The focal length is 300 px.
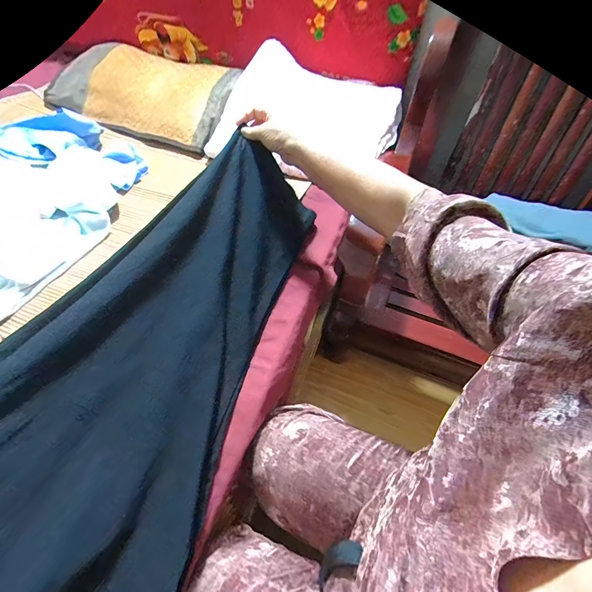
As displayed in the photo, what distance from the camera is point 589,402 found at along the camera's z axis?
17.5 centimetres

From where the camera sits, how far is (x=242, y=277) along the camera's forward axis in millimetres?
491

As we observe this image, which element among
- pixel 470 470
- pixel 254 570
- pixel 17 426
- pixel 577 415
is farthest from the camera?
pixel 254 570

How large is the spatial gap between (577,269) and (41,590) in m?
0.50

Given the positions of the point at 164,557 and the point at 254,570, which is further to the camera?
the point at 254,570

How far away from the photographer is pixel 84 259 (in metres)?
0.58

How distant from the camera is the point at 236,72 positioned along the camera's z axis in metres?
0.90

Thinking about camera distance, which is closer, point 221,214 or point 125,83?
point 221,214

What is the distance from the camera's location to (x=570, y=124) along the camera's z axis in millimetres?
714

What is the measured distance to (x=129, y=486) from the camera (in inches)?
12.60

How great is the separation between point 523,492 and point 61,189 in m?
0.85

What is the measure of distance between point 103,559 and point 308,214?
1.920ft

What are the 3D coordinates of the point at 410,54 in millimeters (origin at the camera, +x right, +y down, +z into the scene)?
(340, -717, 877)

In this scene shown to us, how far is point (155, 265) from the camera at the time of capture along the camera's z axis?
1.260 ft

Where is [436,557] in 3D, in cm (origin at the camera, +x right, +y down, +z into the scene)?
(9.0, 16.7, 18.9)

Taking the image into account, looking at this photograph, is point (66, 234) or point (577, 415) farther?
point (66, 234)

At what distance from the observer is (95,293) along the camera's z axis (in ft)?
1.08

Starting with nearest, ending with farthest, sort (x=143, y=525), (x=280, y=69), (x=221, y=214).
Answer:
(x=143, y=525) → (x=221, y=214) → (x=280, y=69)

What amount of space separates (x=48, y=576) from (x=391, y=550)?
300mm

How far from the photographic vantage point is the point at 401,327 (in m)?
0.66

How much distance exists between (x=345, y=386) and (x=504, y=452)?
0.72 metres

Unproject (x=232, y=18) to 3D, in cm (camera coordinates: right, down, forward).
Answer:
(-18.3, -79.7, 84.9)

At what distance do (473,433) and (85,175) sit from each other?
33.67 inches
